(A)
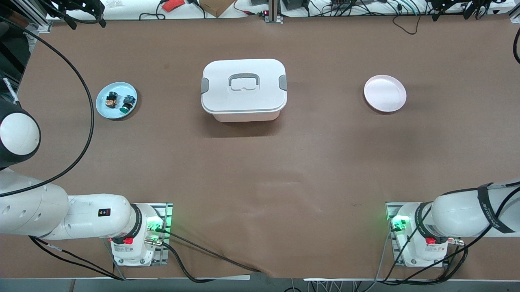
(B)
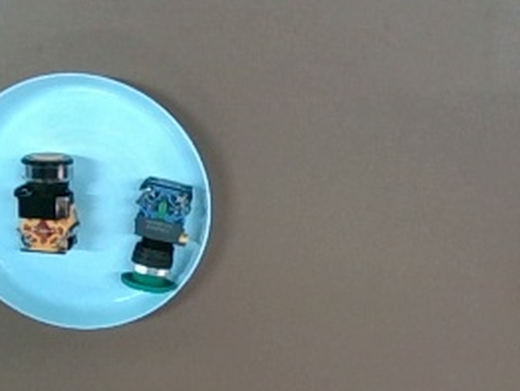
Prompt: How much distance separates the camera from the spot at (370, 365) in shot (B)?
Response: The distance from the camera to the spot at (370, 365) in shot (B) is 590 mm.

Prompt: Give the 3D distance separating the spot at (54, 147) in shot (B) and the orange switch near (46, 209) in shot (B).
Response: Taking depth into account, the spot at (54, 147) in shot (B) and the orange switch near (46, 209) in shot (B) are 48 mm apart.

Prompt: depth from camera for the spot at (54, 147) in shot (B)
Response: The distance from the camera to the spot at (54, 147) in shot (B) is 568 mm.

